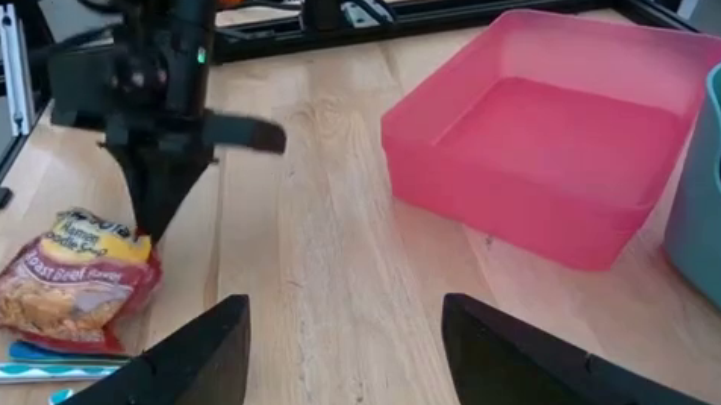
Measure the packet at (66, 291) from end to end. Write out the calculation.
True span ≈ 9.5 cm
Edge pixels: (42, 346), (101, 218)
Apparent span = sqrt((101 - 42)^2 + (346 - 218)^2) = 141 px
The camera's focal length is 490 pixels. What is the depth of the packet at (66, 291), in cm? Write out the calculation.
Distance = focal length * true span / apparent span = 490 * 9.5 / 141 = 33.0 cm
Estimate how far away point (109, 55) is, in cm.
27.7
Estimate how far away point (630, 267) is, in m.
0.329
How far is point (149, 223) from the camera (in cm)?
34.8
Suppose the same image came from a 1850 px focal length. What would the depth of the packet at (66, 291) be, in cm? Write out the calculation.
Distance = focal length * true span / apparent span = 1850 * 9.5 / 141 = 124.6 cm
